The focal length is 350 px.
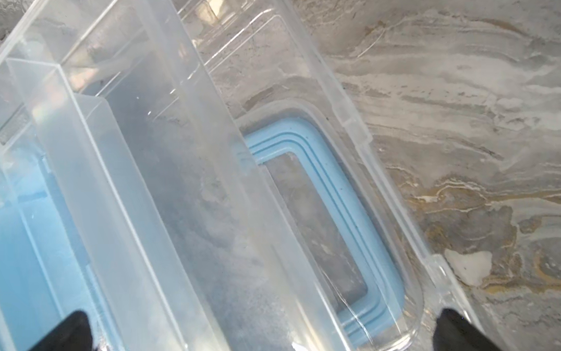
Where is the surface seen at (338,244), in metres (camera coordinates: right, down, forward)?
(0.034, 0.037, 0.215)

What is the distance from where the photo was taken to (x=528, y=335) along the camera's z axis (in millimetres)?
184

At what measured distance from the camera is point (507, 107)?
0.564 ft

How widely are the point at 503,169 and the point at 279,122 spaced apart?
121 millimetres

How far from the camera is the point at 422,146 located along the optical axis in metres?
0.189

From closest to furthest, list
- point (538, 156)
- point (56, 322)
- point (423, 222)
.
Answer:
point (538, 156) → point (423, 222) → point (56, 322)

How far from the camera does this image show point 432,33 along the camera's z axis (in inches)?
7.02

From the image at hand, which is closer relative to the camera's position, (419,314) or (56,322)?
(419,314)

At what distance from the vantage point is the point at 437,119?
18.4cm

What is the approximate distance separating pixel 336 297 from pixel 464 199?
0.090m

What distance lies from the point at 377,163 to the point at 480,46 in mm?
75

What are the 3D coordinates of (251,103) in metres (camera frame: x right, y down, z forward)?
(-0.019, -0.044, 0.222)

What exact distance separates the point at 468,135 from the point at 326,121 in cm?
7.4

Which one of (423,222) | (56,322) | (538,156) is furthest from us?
(56,322)

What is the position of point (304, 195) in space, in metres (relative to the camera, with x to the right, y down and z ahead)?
(0.014, 0.010, 0.219)

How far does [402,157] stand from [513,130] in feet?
0.170

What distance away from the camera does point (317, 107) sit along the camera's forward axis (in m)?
0.207

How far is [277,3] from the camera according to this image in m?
0.206

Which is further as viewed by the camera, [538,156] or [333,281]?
[333,281]

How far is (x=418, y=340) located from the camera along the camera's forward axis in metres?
0.206

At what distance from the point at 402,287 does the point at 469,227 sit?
0.047m

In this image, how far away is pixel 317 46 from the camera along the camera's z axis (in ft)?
0.660
